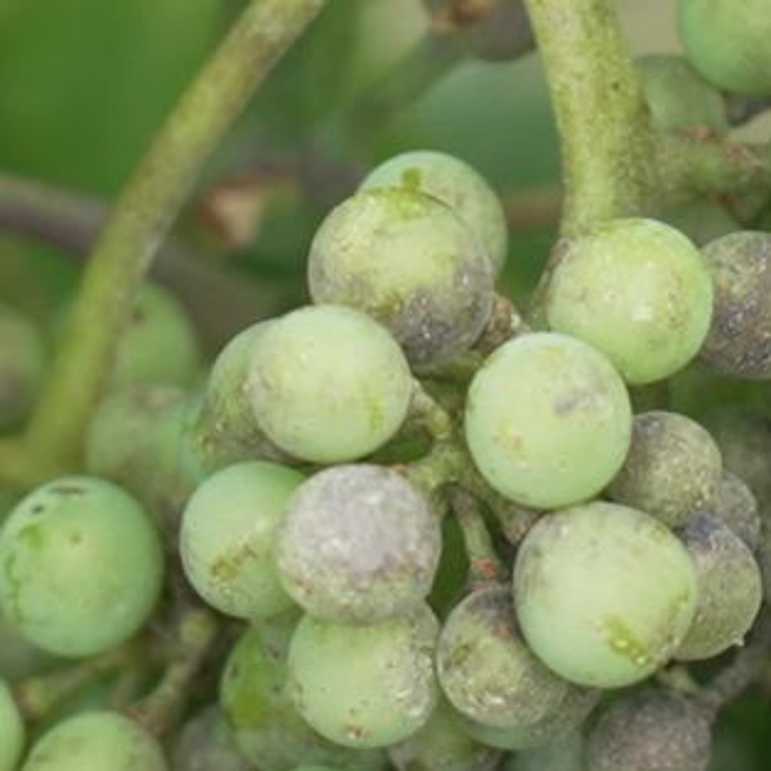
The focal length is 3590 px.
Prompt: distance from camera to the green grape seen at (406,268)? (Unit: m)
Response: 0.243 m.

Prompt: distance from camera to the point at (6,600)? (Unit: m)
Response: 0.271 m.

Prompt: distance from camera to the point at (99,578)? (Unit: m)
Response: 0.270 m.

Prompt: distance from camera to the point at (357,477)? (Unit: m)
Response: 0.237 m.

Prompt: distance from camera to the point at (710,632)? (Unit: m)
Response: 0.248 m.

